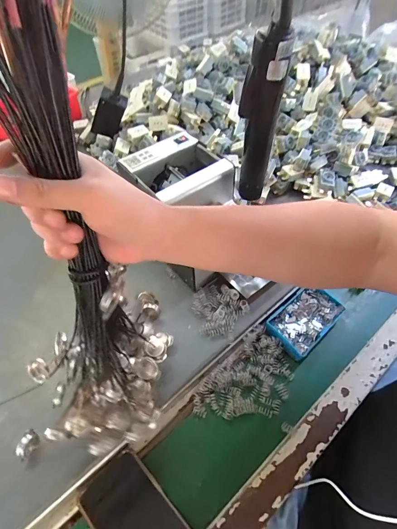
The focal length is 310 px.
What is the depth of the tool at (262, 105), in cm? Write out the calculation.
Edge pixels: (284, 33), (248, 201)
True size across the line of sight ≈ 19.8 cm
Size in the image = sqrt((284 - 248)^2 + (201 - 33)^2) = 172 px
Distance = focal length * true size / size in the image = 310 * 19.8 / 172 = 35.7 cm
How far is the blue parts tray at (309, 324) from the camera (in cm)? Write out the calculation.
Edge pixels: (282, 346), (332, 296)
True size across the line of sight ≈ 10.7 cm
Size in the image = sqrt((332 - 282)^2 + (346 - 296)^2) = 71 px
Distance = focal length * true size / size in the image = 310 * 10.7 / 71 = 46.7 cm
